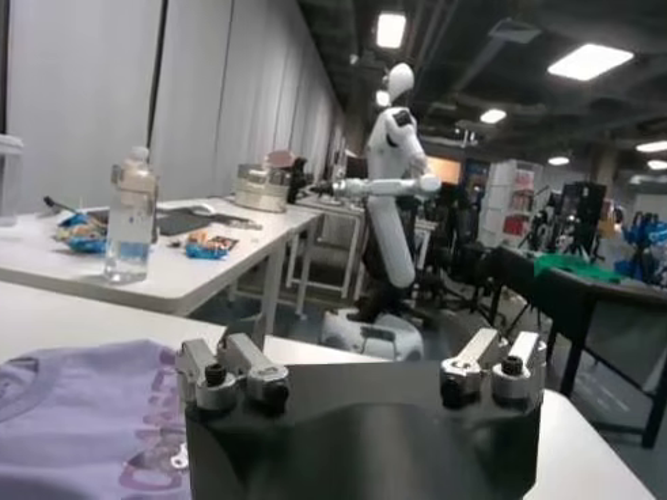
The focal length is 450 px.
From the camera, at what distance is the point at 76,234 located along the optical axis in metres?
0.977

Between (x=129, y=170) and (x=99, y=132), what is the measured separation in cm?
126.8

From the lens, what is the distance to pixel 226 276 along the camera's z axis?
1.045m

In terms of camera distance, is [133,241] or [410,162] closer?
[133,241]

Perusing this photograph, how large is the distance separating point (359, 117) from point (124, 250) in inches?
263.15

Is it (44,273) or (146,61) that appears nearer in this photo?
(44,273)

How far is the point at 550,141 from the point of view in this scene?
19.573 feet

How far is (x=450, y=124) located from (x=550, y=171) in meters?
1.556

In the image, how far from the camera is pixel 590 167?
5.840 metres

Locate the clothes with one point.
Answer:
(48, 413)

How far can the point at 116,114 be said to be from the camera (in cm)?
189.8

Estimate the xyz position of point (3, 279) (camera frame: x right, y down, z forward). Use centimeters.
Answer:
(-53.8, 4.8, 76.2)

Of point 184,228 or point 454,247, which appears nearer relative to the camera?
point 184,228

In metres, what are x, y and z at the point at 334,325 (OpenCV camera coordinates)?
(0.012, 0.400, 2.370)

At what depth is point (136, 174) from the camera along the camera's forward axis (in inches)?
29.46

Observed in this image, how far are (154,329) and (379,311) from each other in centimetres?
199.2

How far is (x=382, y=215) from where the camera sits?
2.131 metres

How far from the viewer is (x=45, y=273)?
2.522 ft
